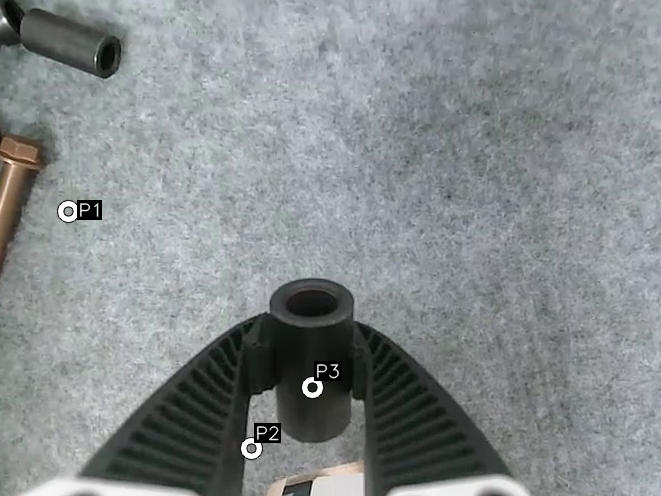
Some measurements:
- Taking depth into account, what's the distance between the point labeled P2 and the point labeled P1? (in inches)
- approx. 5.3 in
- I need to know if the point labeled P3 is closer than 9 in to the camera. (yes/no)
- yes
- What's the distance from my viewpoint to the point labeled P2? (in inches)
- approx. 9.2 in
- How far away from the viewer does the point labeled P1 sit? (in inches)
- approx. 9.0 in
